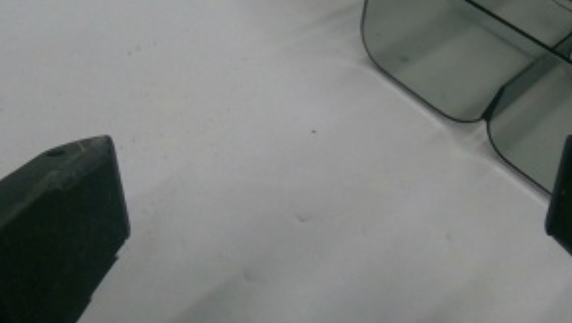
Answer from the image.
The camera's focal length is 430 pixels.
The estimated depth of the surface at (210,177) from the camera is 137 millimeters.
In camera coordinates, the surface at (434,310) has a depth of 114 millimeters.
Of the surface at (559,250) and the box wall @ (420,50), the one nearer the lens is the surface at (559,250).
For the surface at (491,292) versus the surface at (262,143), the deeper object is the surface at (262,143).
